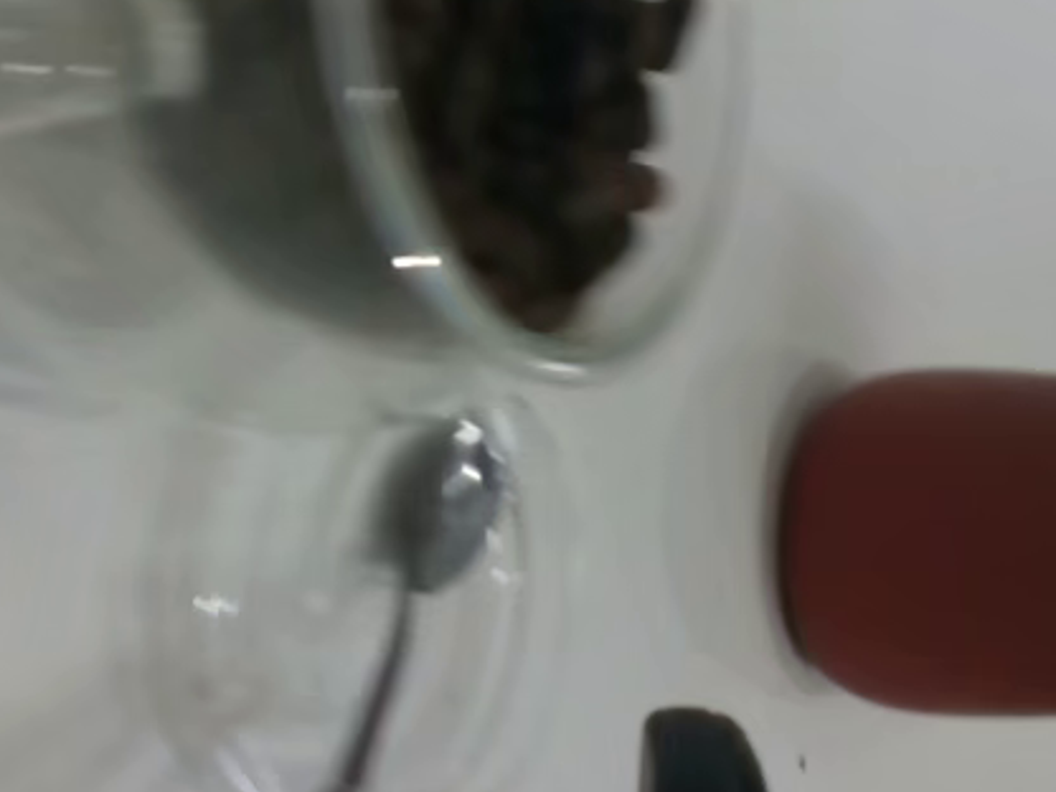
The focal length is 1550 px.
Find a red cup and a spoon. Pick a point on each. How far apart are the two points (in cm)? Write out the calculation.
Red cup: at (991, 531), depth ≈ 37.0 cm
Spoon: at (445, 498), depth ≈ 29.0 cm
Difference in the image plane ≈ 12.9 cm
Depth difference = 37.0 - 29.0 = 8.0 cm
Distance = √(difference in the image plane² + depth difference²) = √(12.9² + 8.0²) = 15.2 cm
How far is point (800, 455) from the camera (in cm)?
41.5
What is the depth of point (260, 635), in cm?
25.3
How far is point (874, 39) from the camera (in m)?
0.478
